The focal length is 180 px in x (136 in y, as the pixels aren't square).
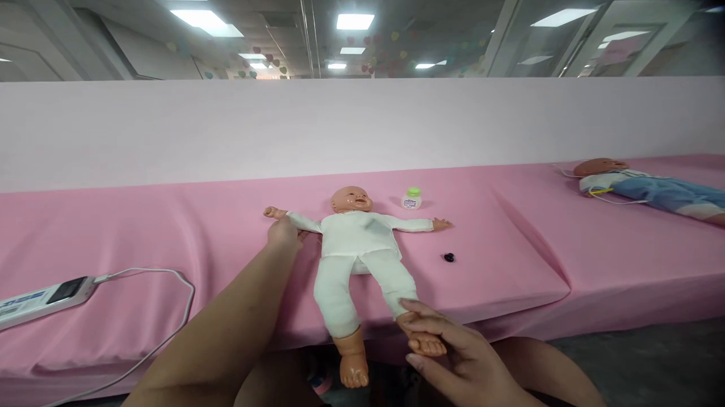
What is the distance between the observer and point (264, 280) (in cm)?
28.8

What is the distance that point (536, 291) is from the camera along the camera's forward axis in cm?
36.6

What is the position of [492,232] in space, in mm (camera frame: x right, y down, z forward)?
(343, 101, 508)

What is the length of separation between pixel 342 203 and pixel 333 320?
31.6 centimetres

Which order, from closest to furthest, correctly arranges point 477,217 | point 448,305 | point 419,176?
point 448,305 → point 477,217 → point 419,176

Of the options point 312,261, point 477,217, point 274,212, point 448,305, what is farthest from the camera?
point 477,217

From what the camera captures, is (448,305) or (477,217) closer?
(448,305)

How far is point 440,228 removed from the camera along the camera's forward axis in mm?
497

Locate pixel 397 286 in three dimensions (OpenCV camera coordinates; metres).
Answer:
(0.052, 0.171, 0.283)

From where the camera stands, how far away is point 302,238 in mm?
462

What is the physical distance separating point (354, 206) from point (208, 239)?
1.361ft

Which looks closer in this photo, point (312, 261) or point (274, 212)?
point (312, 261)

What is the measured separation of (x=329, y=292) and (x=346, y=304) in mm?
33

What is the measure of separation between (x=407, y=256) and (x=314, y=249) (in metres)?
0.221

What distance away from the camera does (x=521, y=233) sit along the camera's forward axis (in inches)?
20.28

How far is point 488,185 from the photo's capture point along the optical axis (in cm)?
77.8

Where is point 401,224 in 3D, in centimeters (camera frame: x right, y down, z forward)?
(10.0, 7.1, 47.3)

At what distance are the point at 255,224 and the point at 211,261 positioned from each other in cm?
16.7

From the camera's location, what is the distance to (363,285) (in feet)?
1.154

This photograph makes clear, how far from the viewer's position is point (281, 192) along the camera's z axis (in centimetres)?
72.7

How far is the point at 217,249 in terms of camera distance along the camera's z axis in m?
0.434

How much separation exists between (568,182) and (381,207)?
0.941 metres
